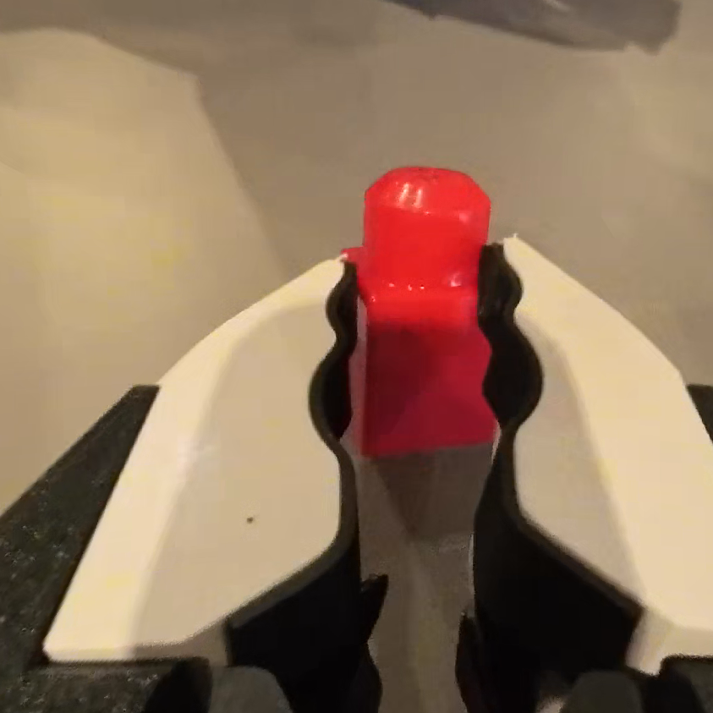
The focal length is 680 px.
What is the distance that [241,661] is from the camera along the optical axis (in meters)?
0.07

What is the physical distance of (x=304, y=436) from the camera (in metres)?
0.09

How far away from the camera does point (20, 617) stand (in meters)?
0.07

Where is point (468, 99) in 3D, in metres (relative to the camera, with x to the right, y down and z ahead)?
(0.040, -0.088, 0.225)

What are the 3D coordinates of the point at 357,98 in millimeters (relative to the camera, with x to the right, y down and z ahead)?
(2, -85, 220)

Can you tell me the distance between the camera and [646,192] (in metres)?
0.22

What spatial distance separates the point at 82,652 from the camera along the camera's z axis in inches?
2.58

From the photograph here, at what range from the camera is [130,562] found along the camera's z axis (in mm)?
73

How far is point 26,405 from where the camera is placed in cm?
17.2

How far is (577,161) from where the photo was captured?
219 mm

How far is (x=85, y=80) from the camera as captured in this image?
211 mm

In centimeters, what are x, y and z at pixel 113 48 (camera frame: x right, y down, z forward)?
(-7.3, -9.7, 21.7)
